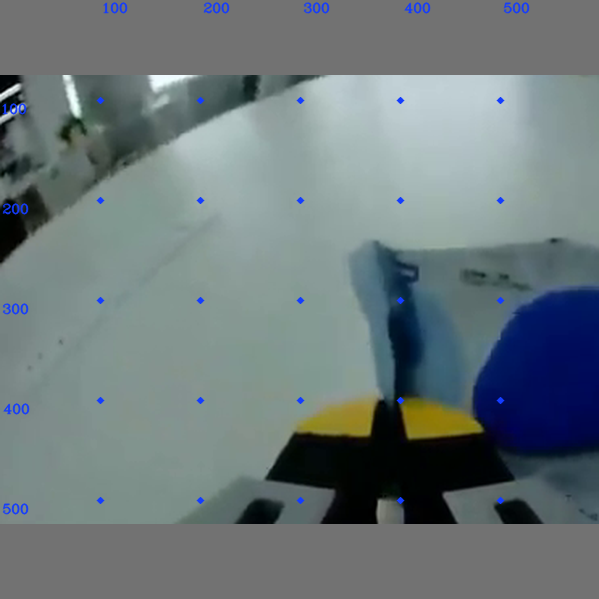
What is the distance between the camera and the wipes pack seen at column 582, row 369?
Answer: roughly 9.3 cm
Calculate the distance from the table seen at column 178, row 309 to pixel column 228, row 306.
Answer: roughly 4.9 cm
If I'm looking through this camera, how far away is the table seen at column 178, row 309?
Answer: roughly 26.9 cm
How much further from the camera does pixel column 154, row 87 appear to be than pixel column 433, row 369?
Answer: roughly 337.9 cm
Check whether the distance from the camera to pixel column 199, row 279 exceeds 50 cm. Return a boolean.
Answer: false
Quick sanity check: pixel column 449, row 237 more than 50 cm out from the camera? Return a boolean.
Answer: false
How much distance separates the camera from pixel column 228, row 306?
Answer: roughly 25.4 cm
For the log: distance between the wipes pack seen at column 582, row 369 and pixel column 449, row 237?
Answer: roughly 17.0 cm
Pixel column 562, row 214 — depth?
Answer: roughly 22.3 cm
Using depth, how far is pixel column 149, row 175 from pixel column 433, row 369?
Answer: roughly 68.5 cm
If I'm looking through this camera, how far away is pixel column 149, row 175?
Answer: roughly 63.1 cm
